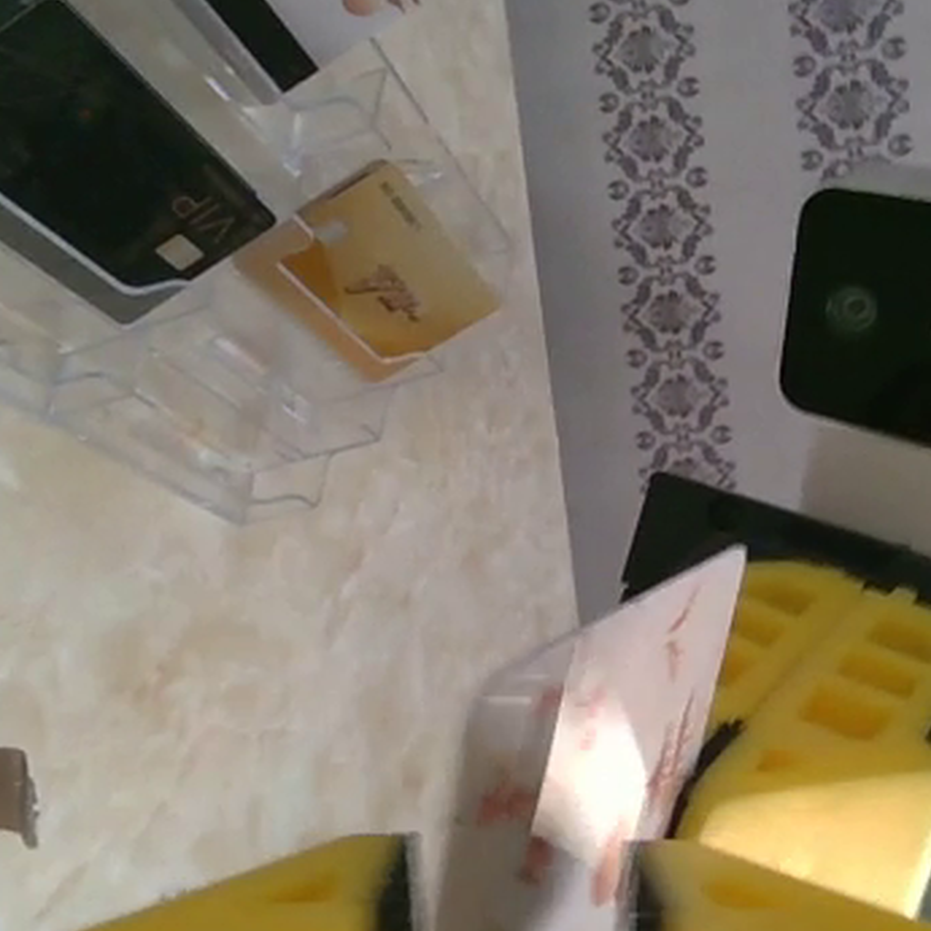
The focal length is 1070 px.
After a horizontal flip of this photo, the black card at (103, 152) would be on which side of the gripper: left or right?
right

From the camera's view, which side of the black card at (103, 152) should you push, right or left, to slide it away from the gold card at (384, 260)?
right

